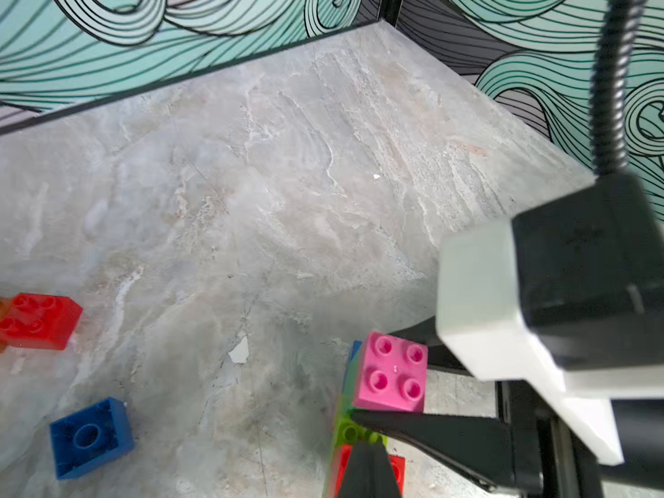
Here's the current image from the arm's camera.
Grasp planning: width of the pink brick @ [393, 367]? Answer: It measures about 35mm.
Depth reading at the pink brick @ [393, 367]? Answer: Estimated at 151mm.
